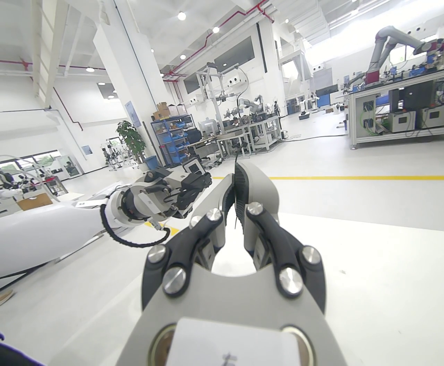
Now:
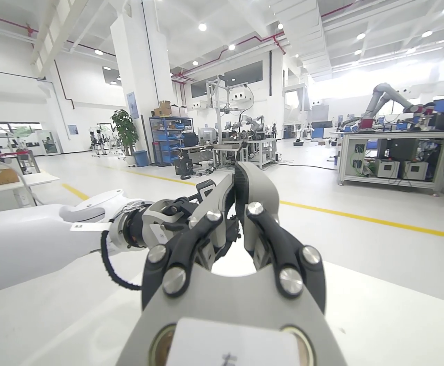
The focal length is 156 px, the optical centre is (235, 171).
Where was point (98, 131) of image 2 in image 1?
[109, 146]
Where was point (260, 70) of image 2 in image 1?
[250, 47]
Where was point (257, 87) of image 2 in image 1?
[250, 66]
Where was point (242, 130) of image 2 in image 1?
[243, 115]
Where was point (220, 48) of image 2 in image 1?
[205, 34]
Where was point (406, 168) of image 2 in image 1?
[424, 116]
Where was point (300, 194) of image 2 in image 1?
[311, 167]
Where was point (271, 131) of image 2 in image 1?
[274, 110]
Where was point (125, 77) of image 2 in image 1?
[119, 88]
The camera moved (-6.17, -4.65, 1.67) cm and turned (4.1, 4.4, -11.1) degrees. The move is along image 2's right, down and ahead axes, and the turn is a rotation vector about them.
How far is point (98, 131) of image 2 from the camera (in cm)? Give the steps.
In image 1: (109, 146)
Lens distortion: small
Without the rotation = (109, 146) rotated by (-4.1, -4.4, 11.1) degrees = (97, 130)
Parallax in x = 97 − 98 = -1 px, too small to triangulate
Depth ≈ 609.8 cm
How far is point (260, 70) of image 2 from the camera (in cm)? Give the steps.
In image 1: (250, 47)
Lens distortion: small
Without the rotation = (250, 47) rotated by (-4.1, -4.4, 11.1) degrees = (259, 69)
Parallax in x = 259 − 260 = -1 px, too small to triangulate
Depth ≈ 624.7 cm
